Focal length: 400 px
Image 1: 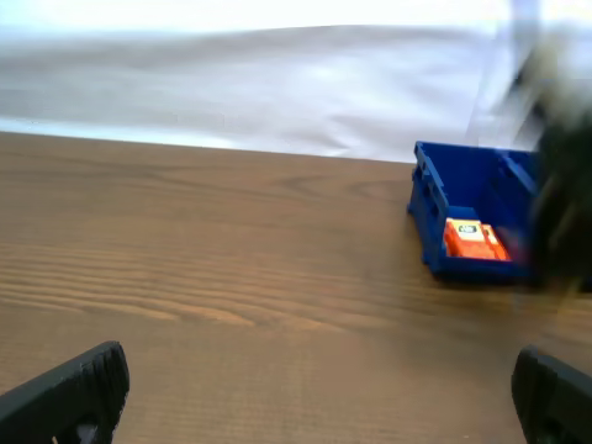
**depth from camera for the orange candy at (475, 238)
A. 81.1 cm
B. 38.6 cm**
B

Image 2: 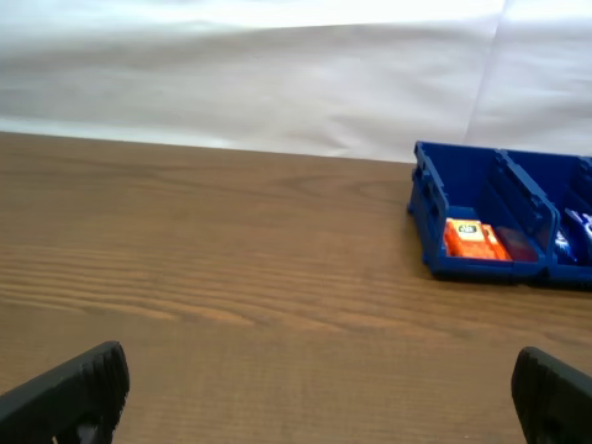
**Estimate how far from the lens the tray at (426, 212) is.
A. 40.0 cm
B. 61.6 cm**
A

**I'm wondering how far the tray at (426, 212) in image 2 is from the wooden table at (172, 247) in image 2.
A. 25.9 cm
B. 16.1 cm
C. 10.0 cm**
A

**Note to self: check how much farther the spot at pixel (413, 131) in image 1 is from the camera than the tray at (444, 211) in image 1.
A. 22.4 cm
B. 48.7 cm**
A

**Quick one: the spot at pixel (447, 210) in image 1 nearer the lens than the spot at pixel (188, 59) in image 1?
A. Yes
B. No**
A

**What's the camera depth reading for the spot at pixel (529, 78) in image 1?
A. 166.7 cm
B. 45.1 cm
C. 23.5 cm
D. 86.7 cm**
C

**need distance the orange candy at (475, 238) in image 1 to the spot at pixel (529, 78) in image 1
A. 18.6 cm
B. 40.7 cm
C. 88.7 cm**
A

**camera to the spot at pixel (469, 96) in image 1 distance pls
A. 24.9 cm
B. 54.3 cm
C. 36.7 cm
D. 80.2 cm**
B

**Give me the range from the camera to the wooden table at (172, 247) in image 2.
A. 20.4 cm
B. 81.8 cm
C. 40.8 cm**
C

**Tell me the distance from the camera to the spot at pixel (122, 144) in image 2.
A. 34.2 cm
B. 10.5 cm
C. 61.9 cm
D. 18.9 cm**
C

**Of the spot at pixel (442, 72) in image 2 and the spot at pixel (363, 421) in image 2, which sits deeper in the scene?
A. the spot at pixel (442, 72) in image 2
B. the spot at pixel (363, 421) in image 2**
A

